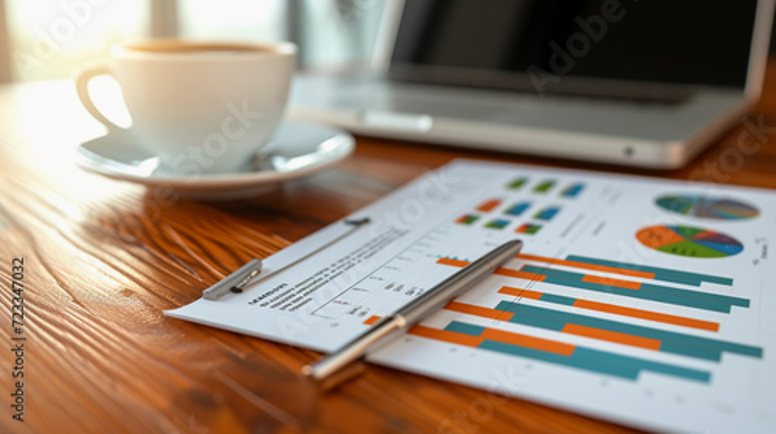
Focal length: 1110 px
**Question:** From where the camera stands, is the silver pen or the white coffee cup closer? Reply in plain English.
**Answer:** The silver pen.

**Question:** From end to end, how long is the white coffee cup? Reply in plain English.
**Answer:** It comes to about 11.0 cm.

